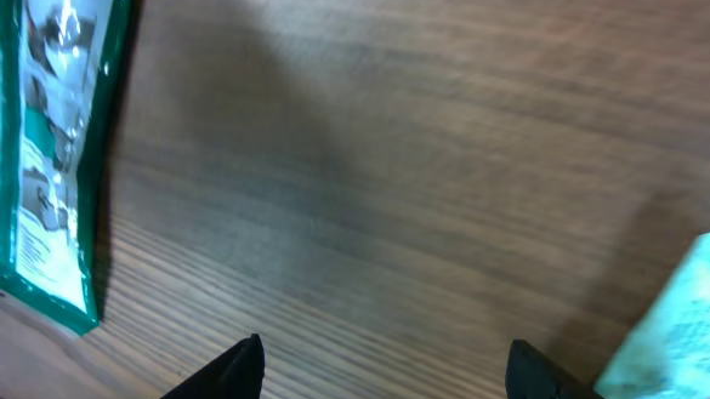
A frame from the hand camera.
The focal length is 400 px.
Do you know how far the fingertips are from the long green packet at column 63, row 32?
226 mm
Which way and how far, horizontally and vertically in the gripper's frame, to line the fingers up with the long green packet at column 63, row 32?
left: 161 mm, up: 73 mm
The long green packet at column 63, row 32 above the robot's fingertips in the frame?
yes
